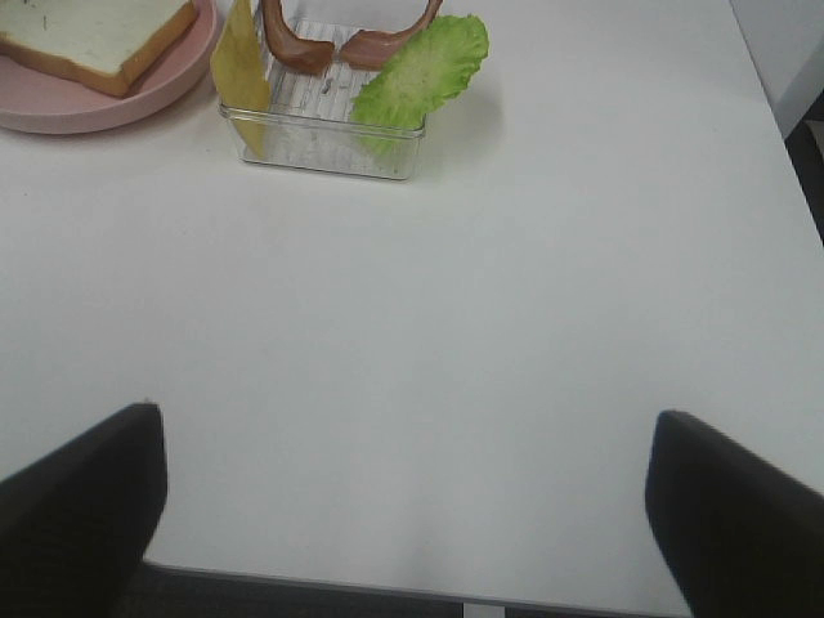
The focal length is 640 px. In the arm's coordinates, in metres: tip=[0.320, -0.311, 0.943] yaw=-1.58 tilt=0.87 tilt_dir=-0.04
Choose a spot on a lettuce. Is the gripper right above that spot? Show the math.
Lettuce: pixel (433, 67)
Spot straight below the gripper: (385, 567)
Error right in the image ≈ 0.027 m
Error up in the image ≈ 0.302 m
Image right, in the arm's axes = (cos(yaw), sin(yaw)) = (cos(-1.58), sin(-1.58)) = (-0.009, -1.000)
Image up, in the arm's axes = (-sin(yaw), cos(yaw)) = (1.000, -0.009)
Move = error right × image right + error up × image up = 0.027 × (-0.009, -1.000) + 0.302 × (1.000, -0.009) = (0.302, -0.030) m
New position = tip + move = (0.320, -0.311) + (0.302, -0.030) = (0.622, -0.341) m
Distance to move = √(0.302² + (-0.030)²) = 0.303 m
Lined up (within 0.02 m)? 0.303 ≥ 0.02, so no
